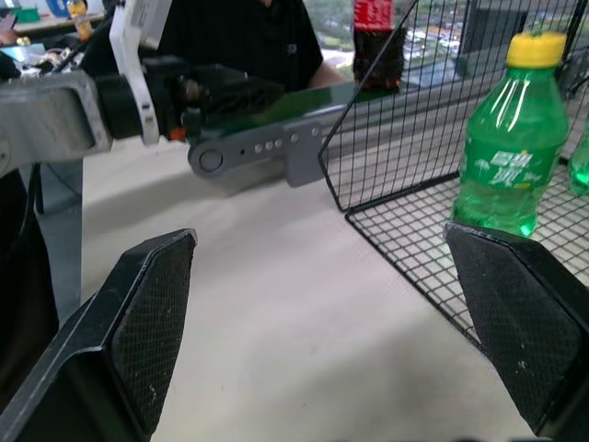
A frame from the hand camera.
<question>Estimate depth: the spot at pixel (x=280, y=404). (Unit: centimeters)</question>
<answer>around 20.2 cm</answer>
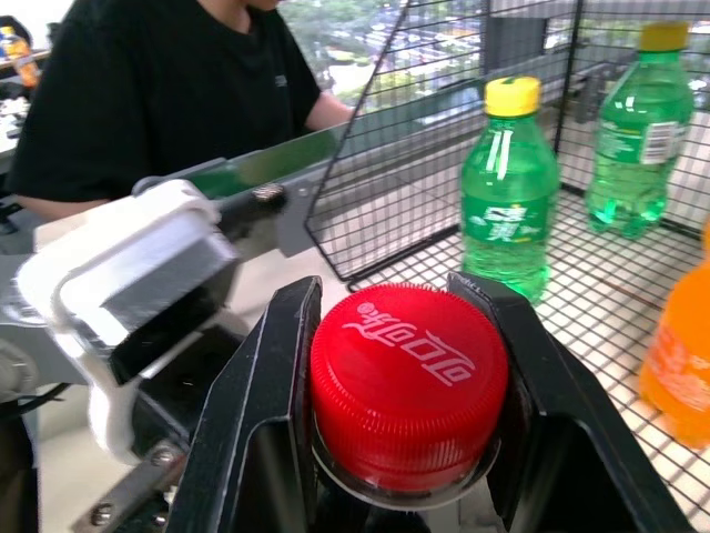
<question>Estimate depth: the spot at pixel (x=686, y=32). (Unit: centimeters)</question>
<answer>around 29.7 cm</answer>
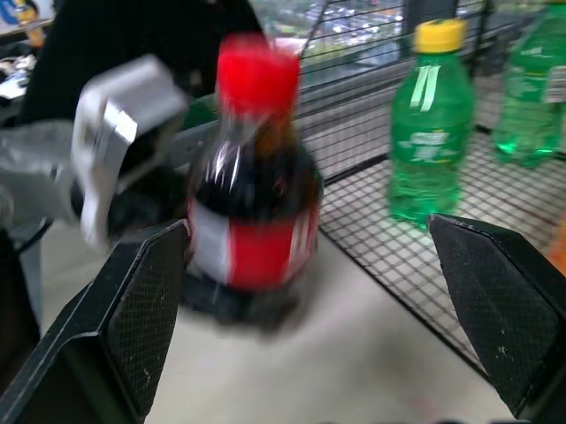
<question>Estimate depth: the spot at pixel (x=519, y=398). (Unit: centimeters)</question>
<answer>around 6.6 cm</answer>
